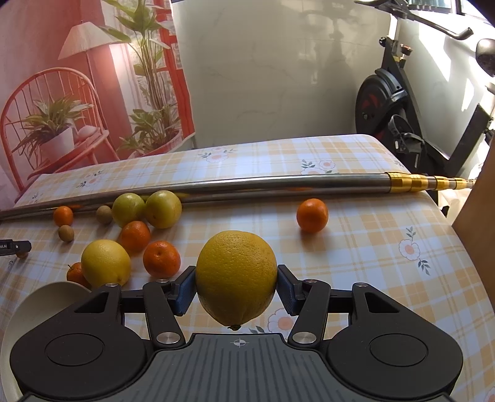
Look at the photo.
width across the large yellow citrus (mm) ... 45
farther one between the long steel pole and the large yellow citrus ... long steel pole
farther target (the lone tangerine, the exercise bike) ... exercise bike
